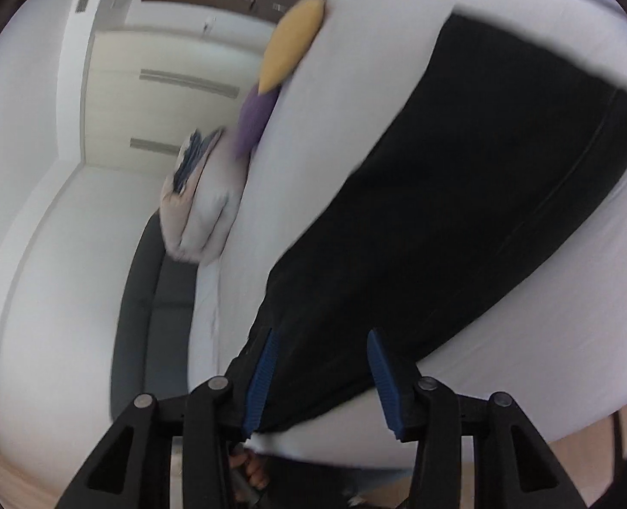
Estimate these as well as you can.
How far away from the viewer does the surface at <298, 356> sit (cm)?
30.8 cm
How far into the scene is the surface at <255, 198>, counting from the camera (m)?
0.949 m
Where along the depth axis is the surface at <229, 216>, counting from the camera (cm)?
134.9 cm
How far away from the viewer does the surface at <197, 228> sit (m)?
1.386 m
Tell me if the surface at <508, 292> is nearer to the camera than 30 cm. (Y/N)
Y
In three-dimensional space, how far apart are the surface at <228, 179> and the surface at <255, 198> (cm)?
39.7 cm
